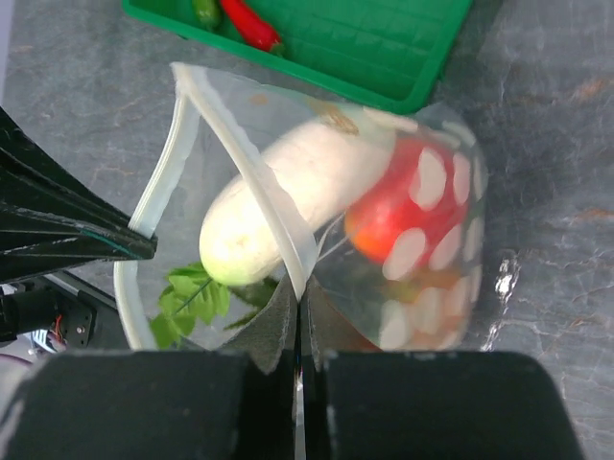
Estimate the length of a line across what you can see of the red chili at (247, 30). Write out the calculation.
Physical span ≈ 2.6 cm
Edge pixels: (242, 37), (259, 18)
Span in pixels = √((259 − 242)² + (37 − 18)²) = 25 px
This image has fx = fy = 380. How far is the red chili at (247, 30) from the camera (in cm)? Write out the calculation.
Distance = focal length × physical span / span in pixels = 380 × 2.6 / 25 = 39.5 cm
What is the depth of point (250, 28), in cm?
39.0
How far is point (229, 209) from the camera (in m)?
0.184
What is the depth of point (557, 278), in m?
0.309
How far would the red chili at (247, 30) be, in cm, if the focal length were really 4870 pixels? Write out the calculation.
Distance = focal length × physical span / span in pixels = 4870 × 2.6 / 25 = 506.5 cm
